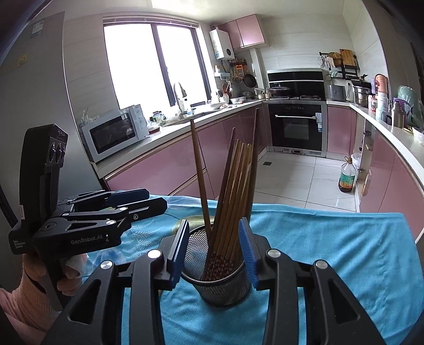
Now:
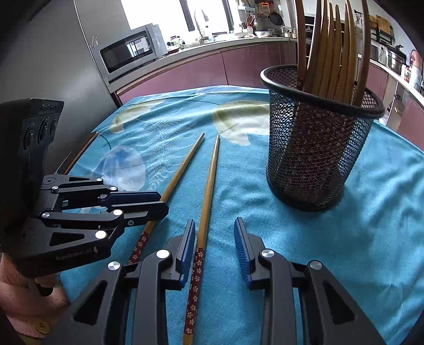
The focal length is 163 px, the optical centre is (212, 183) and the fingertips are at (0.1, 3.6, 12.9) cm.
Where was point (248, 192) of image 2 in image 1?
[186, 295]
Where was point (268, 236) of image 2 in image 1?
[194, 319]
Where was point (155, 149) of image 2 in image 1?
[135, 257]
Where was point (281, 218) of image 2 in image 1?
[203, 310]
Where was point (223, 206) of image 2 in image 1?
[172, 302]
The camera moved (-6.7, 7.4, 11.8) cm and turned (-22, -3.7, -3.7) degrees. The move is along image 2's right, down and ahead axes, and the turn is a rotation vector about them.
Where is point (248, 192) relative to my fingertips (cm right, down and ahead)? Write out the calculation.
In image 1: (186, 295)
Lens distortion: too large to triangulate
Depth by eye ≈ 14.8 cm
Right of the camera = (x - centre x) · depth / focal length = (248 - 212) · 14.8 / 163 = 3.3 cm
Down from the camera = (y - centre y) · depth / focal length = (192 - 183) · 14.8 / 163 = 0.8 cm
From the fingertips = (right, down, depth) - fingertips = (3.3, 0.8, 14.8) - (0.1, 3.6, 12.9) = (3.2, -2.8, 1.9) cm
Between the fingers? no
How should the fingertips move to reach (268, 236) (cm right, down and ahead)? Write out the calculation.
In image 1: (194, 319)
Lens distortion: too large to triangulate
Depth by eye ≈ 11.8 cm
Right of the camera ≈ 4.4 cm
Down from the camera ≈ 4.1 cm
From the fingertips = (right, down, depth) - fingertips = (4.4, 4.1, 11.8) - (0.1, 3.6, 12.9) = (4.3, 0.5, -1.1) cm
Between the fingers? maybe
